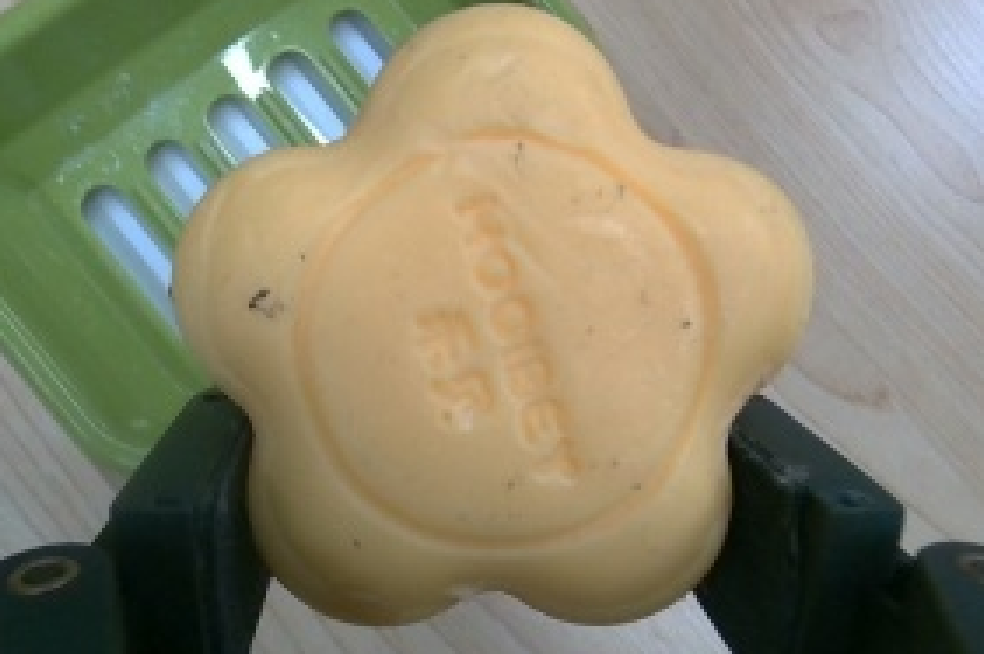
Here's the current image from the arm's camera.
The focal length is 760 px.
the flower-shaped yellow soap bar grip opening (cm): 5.8
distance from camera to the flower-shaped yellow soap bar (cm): 6.6
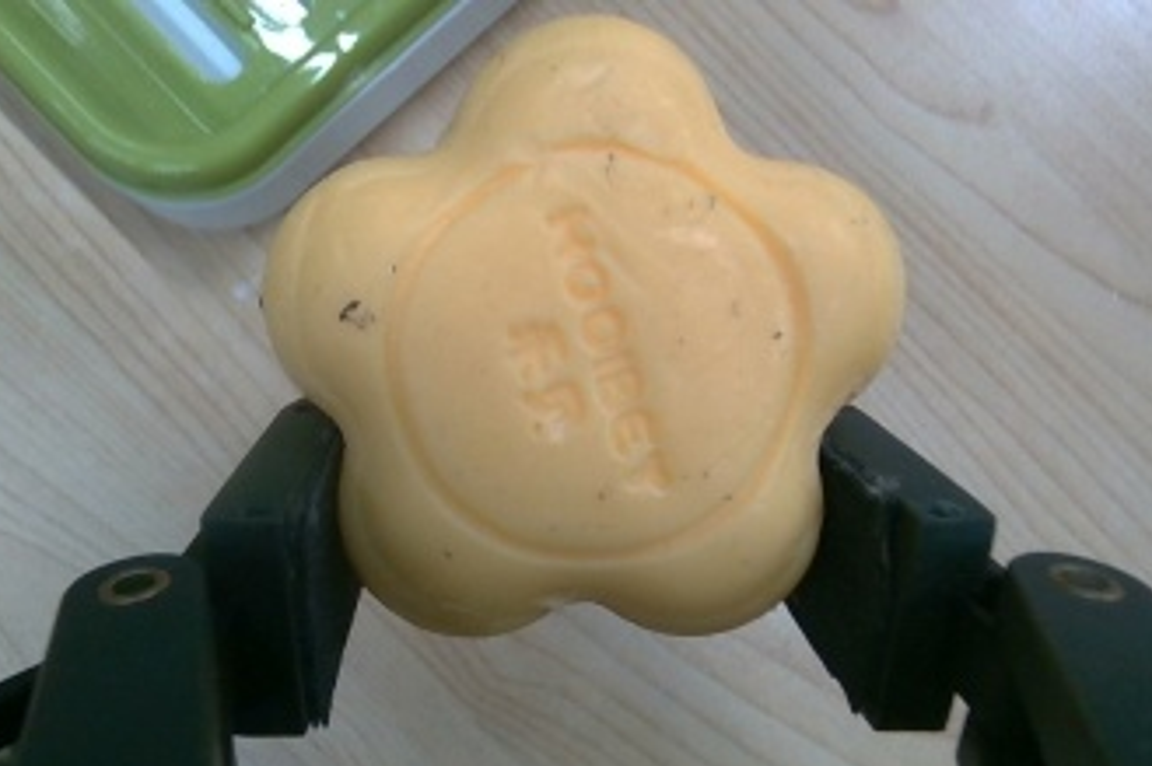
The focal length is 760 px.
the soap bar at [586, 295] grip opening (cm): 5.9
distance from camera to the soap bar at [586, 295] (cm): 6.6
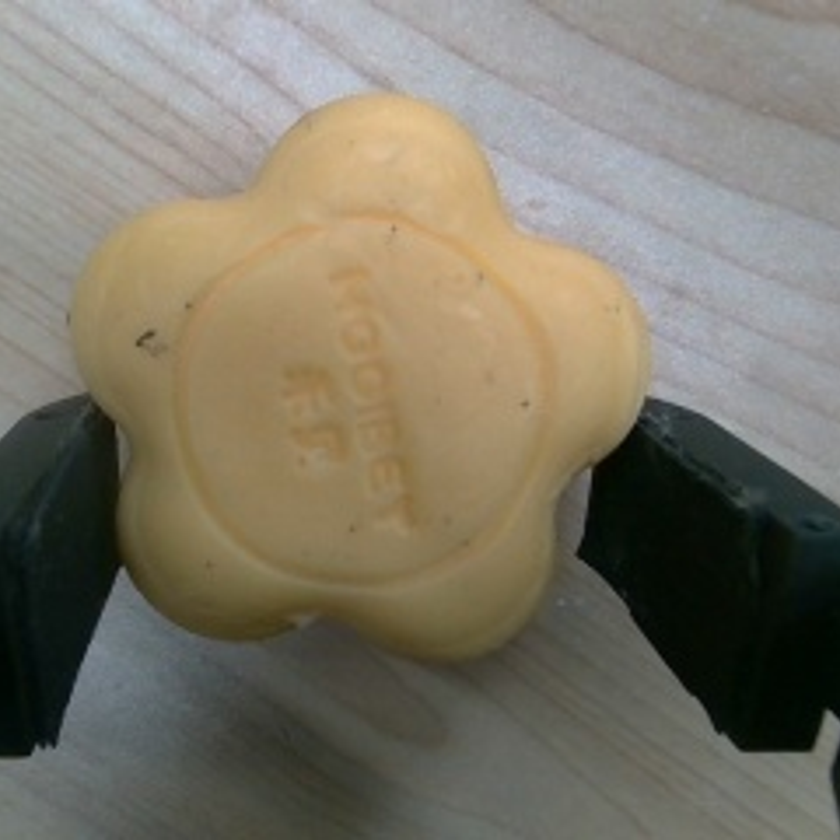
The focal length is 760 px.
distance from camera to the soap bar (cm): 6.8
